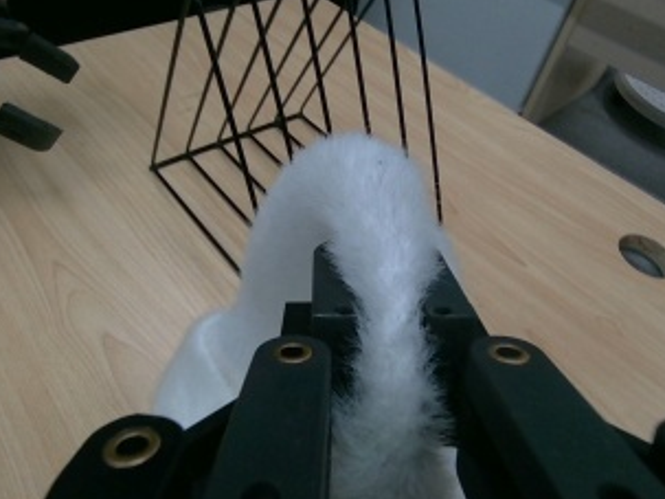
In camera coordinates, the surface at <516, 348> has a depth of 2.8 inches.
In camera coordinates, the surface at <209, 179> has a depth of 15.6 inches.
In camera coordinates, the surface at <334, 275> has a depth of 3.9 inches.
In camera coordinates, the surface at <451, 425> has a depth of 3.2 inches.
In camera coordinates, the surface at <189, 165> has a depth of 16.0 inches.
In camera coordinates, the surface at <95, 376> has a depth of 11.0 inches.
